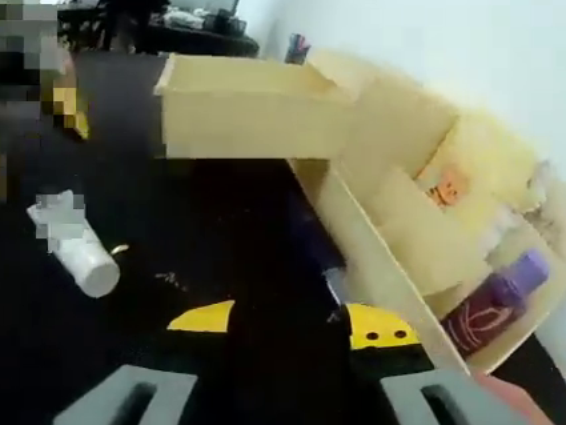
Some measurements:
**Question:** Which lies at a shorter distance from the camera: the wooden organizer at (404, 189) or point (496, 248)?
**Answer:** point (496, 248)

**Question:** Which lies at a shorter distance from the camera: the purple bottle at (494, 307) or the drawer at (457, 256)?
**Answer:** purple bottle

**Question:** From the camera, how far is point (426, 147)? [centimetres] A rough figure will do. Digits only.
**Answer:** 27

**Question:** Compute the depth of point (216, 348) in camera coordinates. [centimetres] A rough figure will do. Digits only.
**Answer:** 7

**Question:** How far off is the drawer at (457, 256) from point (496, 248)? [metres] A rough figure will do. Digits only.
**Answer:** 0.05

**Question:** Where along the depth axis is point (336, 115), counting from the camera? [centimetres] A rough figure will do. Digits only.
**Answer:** 22

